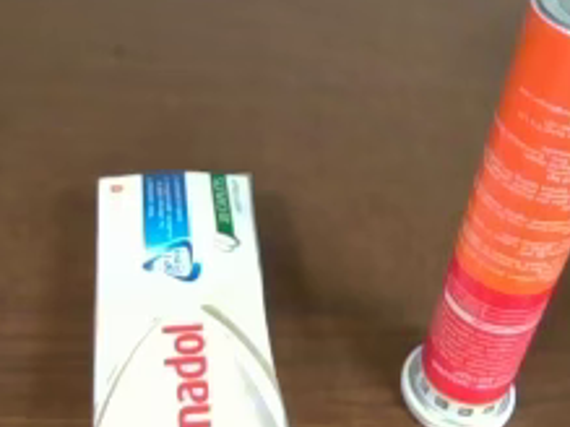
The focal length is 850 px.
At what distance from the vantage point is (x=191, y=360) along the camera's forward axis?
0.752 feet

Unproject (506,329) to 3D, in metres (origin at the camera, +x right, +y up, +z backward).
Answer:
(0.058, -0.030, -0.223)

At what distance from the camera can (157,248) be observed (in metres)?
0.259

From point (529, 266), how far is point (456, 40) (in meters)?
0.232

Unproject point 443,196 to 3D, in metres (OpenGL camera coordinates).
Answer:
(0.062, 0.007, -0.332)

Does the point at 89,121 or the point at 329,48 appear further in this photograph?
the point at 329,48

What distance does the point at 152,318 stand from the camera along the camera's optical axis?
239 millimetres

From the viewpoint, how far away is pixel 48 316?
27.3cm

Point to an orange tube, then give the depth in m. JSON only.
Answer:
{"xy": [537, 193], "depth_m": 0.189}

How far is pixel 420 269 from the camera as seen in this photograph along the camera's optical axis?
303 mm

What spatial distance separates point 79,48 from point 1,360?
173 mm

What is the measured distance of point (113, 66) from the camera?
375 millimetres

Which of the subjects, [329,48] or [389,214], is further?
[329,48]

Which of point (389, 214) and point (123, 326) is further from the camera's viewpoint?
point (389, 214)

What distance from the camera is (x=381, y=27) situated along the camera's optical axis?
419mm

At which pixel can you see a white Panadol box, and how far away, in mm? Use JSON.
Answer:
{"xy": [193, 368], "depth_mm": 228}

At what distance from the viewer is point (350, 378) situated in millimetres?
266

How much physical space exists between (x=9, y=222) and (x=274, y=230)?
9.5cm

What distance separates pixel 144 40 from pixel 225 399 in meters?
0.219
